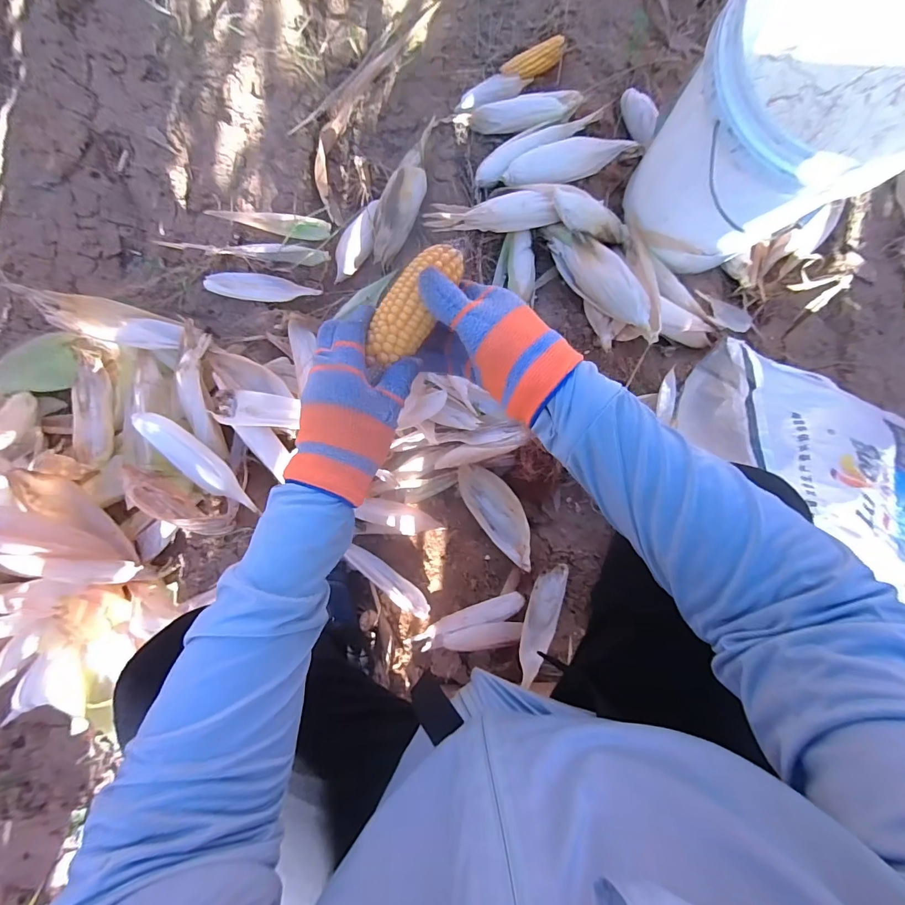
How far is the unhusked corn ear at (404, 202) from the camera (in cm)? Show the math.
Opposite edges: (435, 117), (376, 263)
Real size ≈ 31.1 cm
Size in pixels = √((435 - 376)² + (263 - 117)²) = 157 px
Focal length ≈ 420 px
Distance from the camera = focal length × real size / size in pixels = 420 × 31.1 / 157 = 83.2 cm
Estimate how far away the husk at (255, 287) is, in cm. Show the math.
Opposite edges: (202, 282), (321, 293)
Real size ≈ 22.8 cm
Size in pixels = √((321 - 202)² + (293 - 282)²) = 120 px
Distance from the camera = focal length × real size / size in pixels = 420 × 22.8 / 120 = 79.8 cm
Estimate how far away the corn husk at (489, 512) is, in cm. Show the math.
Opposite edges: (457, 471), (530, 570)
Real size ≈ 22.1 cm
Size in pixels = √((530 - 457)² + (570 - 471)²) = 123 px
Distance from the camera = focal length × real size / size in pixels = 420 × 22.1 / 123 = 75.5 cm
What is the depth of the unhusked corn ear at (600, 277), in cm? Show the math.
Opposite edges: (549, 227), (656, 338)
Real size ≈ 27.5 cm
Size in pixels = √((656 - 549)² + (338 - 227)²) = 154 px
Distance from the camera = focal length × real size / size in pixels = 420 × 27.5 / 154 = 75.0 cm
